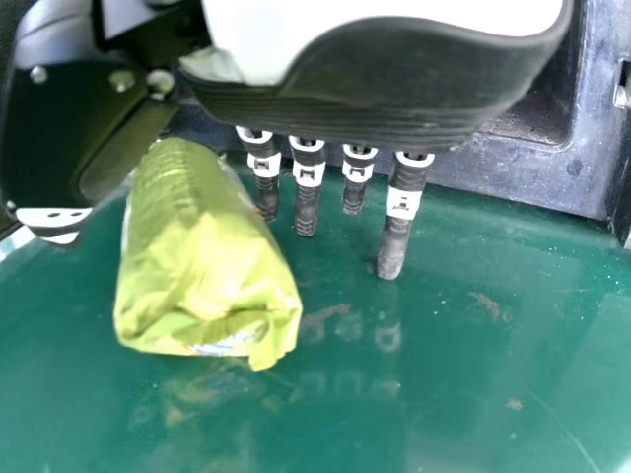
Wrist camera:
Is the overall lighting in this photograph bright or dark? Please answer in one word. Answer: Bright
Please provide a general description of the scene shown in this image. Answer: A robotic hand with black and white parts extends over a glossy green surface, with several dark, segmented fingers visible. A crinkled yellow-green wrapped package rests on the surface to the left of the fingers. A dark, scuffed structure stands in the background.
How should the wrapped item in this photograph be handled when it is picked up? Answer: It should be gripped gently around its sides so that the wrapper is not torn and the contents are not crushed.
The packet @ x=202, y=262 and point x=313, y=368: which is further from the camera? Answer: point x=313, y=368
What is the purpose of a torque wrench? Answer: A torque wrench is used to tighten a fastener to a specified torque.
